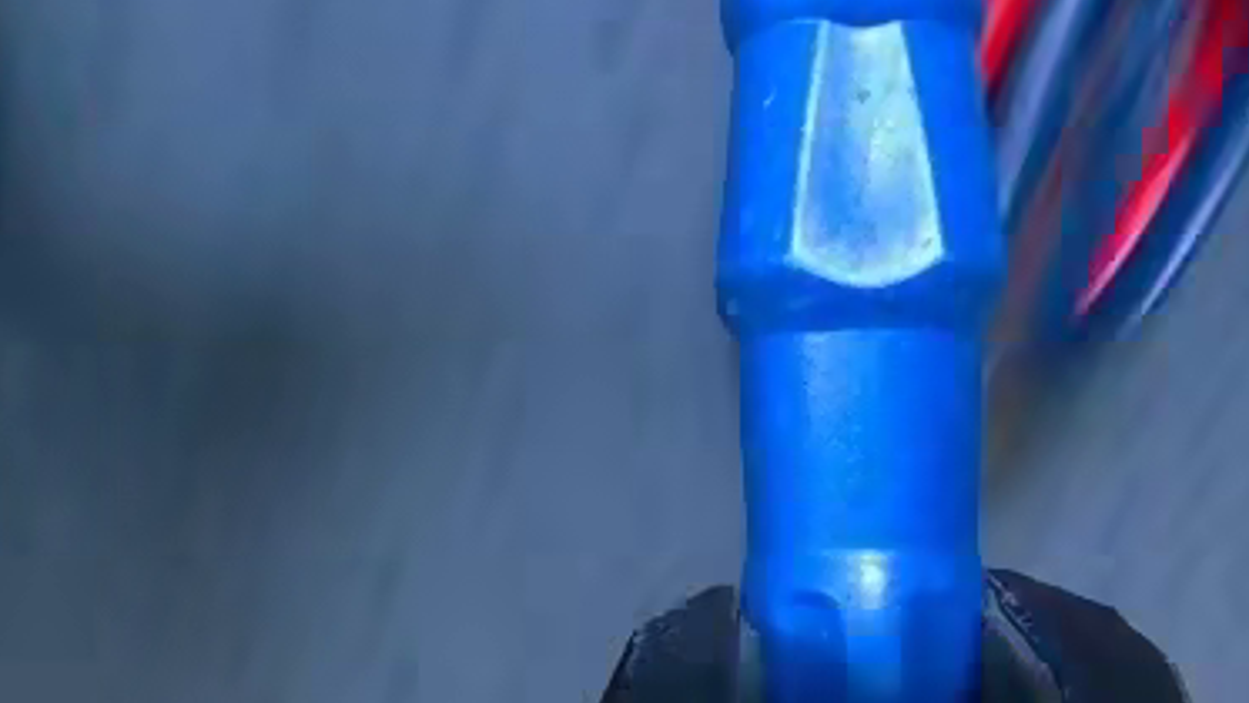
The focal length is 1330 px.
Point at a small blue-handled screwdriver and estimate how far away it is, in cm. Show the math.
Pixel: (862, 215)
Edge pixels: (745, 584), (982, 584)
Span in pixels = 982 − 745 = 237 px
Real span ≈ 1.6 cm
Distance from the camera = focal length × real span ÷ span in pixels = 1330 × 1.6 ÷ 237 = 9.0 cm
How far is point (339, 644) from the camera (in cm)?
24.6
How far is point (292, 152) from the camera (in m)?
0.20
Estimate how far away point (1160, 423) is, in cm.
27.5
